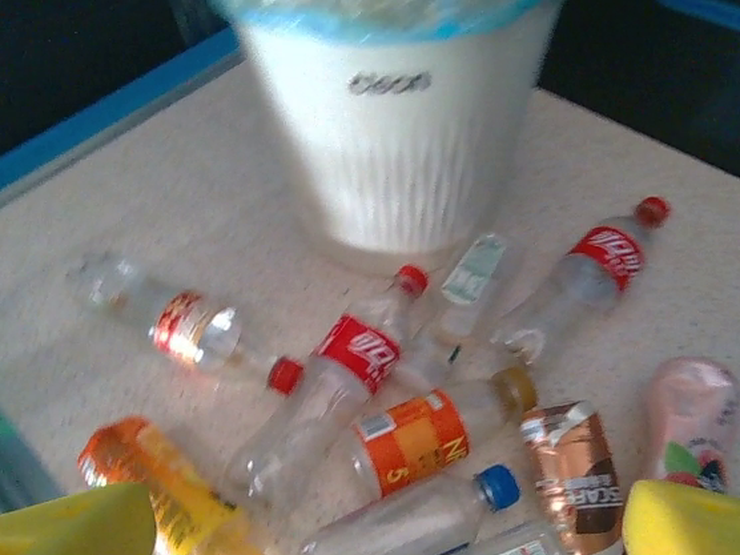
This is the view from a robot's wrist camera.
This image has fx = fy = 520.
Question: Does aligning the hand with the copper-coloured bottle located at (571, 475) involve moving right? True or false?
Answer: true

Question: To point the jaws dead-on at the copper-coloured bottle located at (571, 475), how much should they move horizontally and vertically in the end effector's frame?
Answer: 13.2 cm right, then 19.0 cm down

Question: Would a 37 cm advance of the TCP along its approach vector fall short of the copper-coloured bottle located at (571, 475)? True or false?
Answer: false

